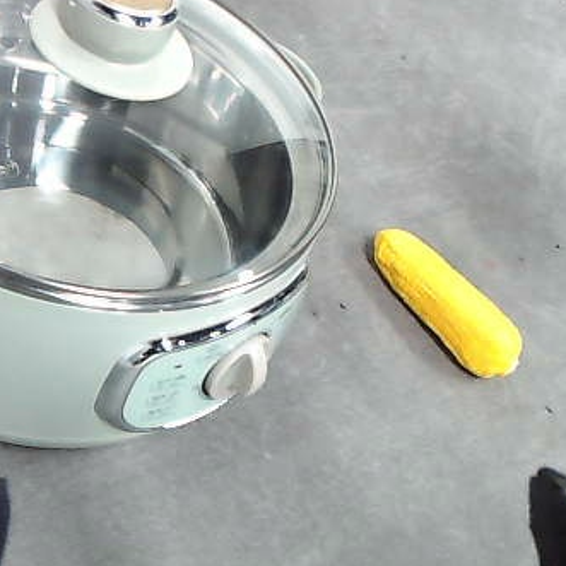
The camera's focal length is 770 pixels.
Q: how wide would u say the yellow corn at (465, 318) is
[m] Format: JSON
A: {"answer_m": 0.042}
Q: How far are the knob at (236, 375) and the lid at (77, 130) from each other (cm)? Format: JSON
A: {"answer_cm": 19.5}
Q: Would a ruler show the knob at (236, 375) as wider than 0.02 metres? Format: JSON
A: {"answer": true}
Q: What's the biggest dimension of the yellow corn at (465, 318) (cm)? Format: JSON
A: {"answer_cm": 13.6}
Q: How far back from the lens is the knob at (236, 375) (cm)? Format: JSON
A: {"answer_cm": 36.5}
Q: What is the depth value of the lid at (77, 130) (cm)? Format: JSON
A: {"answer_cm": 45.9}
